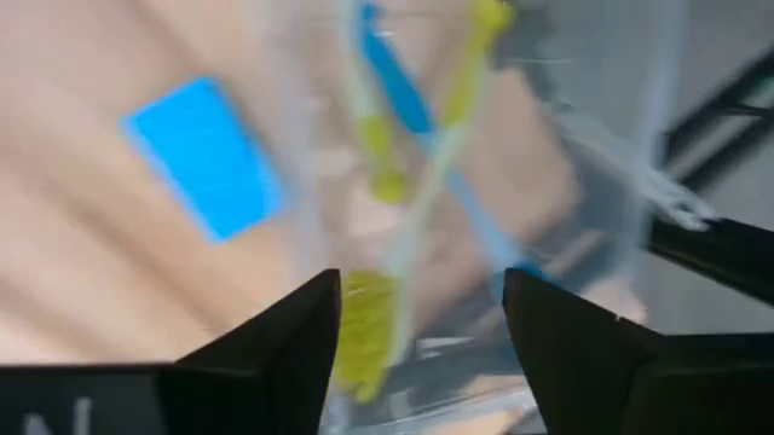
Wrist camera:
Would you say the blue brush at pixel column 399, row 90 is less than 0.08m from the gripper's fingertips? True or false? -> False
